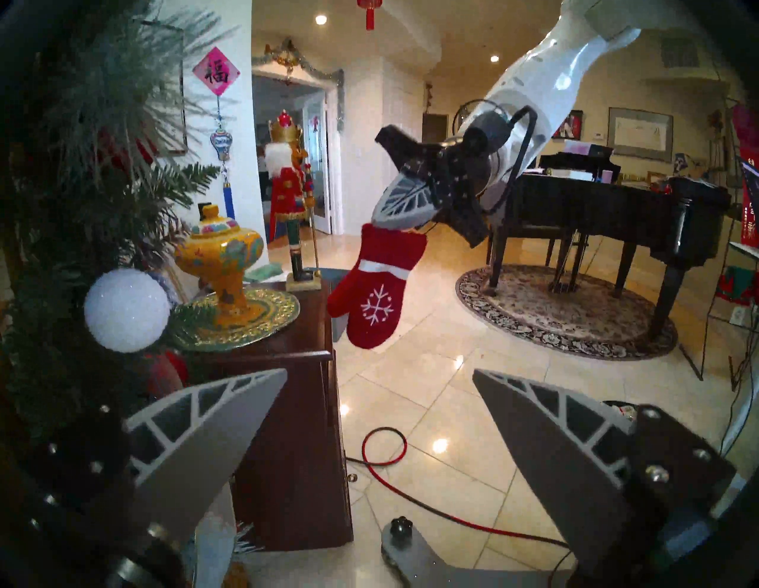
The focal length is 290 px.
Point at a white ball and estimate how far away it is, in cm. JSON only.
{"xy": [127, 309], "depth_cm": 19.1}
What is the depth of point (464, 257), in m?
3.308
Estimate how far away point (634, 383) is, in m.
1.306
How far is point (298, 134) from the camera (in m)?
0.556
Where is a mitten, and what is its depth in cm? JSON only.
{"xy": [372, 302], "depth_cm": 26.9}
